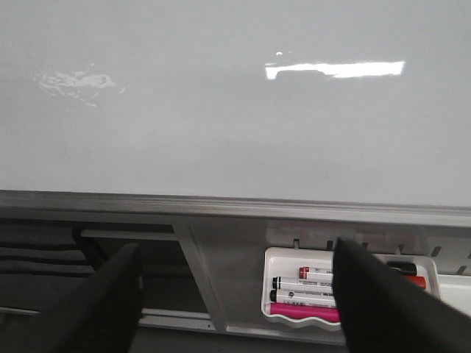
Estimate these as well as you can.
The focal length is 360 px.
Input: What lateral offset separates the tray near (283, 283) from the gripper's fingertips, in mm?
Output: 58 right
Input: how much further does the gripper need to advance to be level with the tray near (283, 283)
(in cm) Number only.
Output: 26.0
